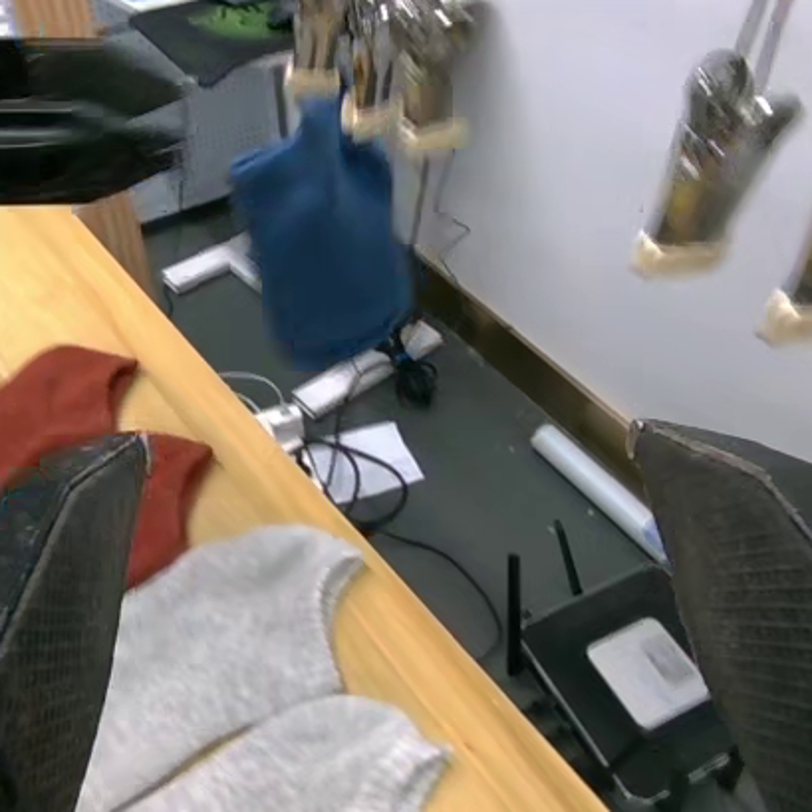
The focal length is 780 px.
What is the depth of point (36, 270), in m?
0.524
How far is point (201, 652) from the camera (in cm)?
31.0
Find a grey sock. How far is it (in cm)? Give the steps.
Pixel: (227, 638)
Edge pixels: (153, 578), (236, 729)
Apparent span = sqrt((236 - 153)^2 + (729 - 578)^2) = 172 px
Actual span: about 7.2 cm
Depth = focal length * actual span / apparent span = 780 * 7.2 / 172 = 32.7 cm
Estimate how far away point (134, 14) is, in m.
1.056
